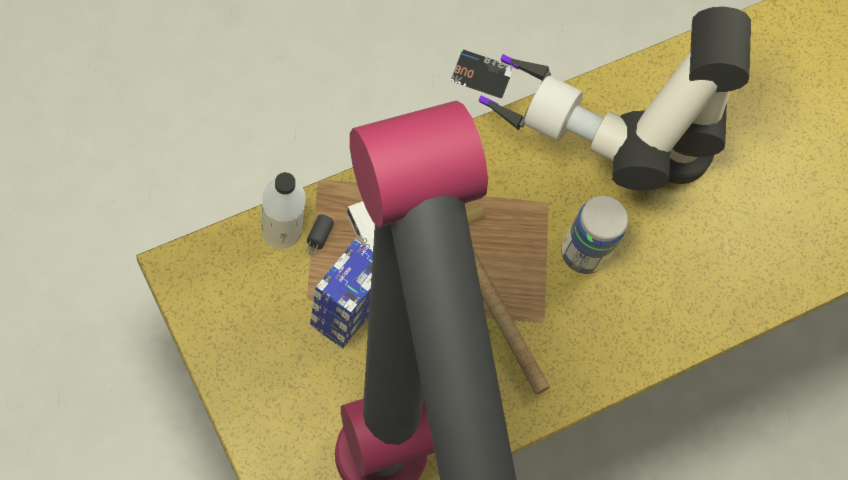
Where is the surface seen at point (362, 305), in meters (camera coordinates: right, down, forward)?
(-0.089, 0.095, 2.199)

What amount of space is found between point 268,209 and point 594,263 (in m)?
0.514

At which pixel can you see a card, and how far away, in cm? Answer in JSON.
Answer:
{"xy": [482, 73], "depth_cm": 233.3}

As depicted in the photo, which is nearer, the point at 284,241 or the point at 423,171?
the point at 423,171

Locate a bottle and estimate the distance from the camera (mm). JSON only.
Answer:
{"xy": [282, 211], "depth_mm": 2229}

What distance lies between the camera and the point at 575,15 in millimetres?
3321

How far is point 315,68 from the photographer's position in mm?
3198

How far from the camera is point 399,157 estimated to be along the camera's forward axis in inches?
58.18

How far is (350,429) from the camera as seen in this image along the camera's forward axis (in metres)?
2.082

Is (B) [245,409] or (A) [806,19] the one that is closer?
(B) [245,409]

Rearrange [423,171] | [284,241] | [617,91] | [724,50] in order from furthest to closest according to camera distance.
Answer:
[617,91] → [284,241] → [724,50] → [423,171]

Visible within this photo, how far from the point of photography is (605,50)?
329.7 cm

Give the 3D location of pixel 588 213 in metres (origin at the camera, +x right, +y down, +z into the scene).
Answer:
(0.247, -0.040, 2.274)

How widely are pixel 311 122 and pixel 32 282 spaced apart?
65.3 centimetres

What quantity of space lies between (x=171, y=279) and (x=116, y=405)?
2.137ft

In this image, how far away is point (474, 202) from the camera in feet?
7.950

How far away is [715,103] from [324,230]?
62.3 cm

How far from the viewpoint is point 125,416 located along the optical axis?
287.6 cm

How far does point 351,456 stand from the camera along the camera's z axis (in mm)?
2212
